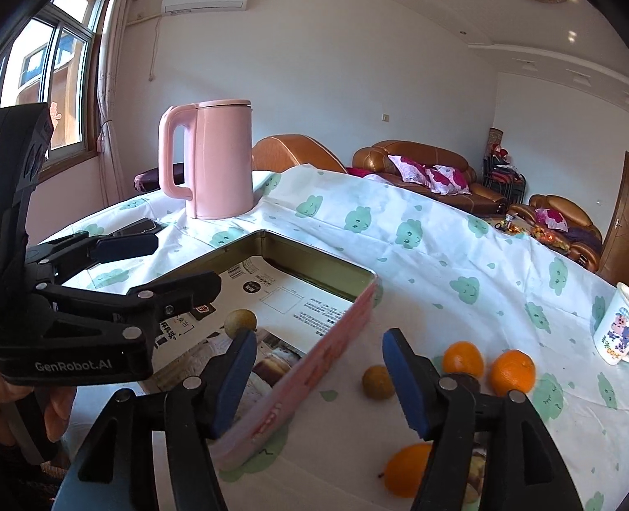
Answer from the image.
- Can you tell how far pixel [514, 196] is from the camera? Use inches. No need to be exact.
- About 117 inches.
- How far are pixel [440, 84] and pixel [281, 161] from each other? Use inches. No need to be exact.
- About 115 inches.
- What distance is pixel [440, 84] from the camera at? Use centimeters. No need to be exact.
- About 260 centimeters.
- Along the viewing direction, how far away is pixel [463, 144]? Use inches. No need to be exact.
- About 127 inches.
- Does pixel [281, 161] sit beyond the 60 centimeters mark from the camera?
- Yes.
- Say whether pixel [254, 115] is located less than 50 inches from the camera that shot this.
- No.
